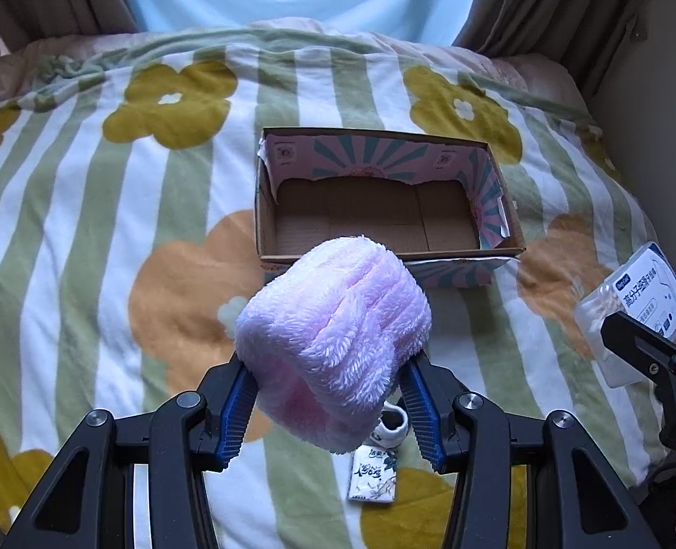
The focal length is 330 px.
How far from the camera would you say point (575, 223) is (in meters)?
0.490

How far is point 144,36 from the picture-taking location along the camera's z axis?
1.790 ft

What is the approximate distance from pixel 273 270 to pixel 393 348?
259 mm

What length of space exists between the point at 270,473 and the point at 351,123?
1.643 ft

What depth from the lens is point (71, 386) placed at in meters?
0.278

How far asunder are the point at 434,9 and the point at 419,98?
0.582m

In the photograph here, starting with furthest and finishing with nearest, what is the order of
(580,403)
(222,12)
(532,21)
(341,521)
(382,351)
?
(222,12), (532,21), (580,403), (341,521), (382,351)

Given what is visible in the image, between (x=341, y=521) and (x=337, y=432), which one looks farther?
(x=341, y=521)

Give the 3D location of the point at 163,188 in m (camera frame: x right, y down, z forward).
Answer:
(-0.249, -0.120, 0.404)

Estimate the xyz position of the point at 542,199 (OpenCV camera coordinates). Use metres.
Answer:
(0.365, -0.129, 0.487)

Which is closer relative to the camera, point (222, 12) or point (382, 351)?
point (382, 351)

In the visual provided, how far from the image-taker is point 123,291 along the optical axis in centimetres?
34.5

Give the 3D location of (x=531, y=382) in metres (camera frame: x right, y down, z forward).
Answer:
(0.272, 0.155, 0.383)

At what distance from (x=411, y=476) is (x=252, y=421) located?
0.185 m

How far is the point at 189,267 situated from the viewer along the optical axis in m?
0.380

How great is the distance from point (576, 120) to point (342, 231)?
0.815 m

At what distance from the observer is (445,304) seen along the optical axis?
1.389ft

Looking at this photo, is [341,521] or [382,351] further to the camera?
[341,521]

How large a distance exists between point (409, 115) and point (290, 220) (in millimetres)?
307

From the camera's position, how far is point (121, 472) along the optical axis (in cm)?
5.7

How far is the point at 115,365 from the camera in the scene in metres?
0.309

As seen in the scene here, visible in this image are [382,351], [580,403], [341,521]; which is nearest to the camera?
[382,351]

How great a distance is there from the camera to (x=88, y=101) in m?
0.463
